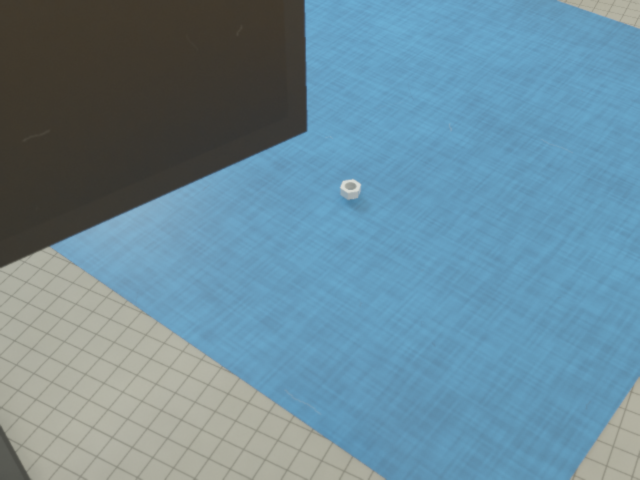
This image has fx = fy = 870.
what is distance of the nut near [352, 192] to the camera
Report lengths in centimetres.
=> Approximately 45.1 cm.
i need the depth for pixel [19, 13]
Report lengths in centimetres.
=> Approximately 23.5 cm.
what is distance between the nut near [352, 192] and pixel [50, 415]
Report lengths in centimetres.
=> Approximately 18.6 cm.
What's the distance to pixel [50, 415] from the camera position? Report lengths in centimetres.
=> Approximately 35.9 cm.
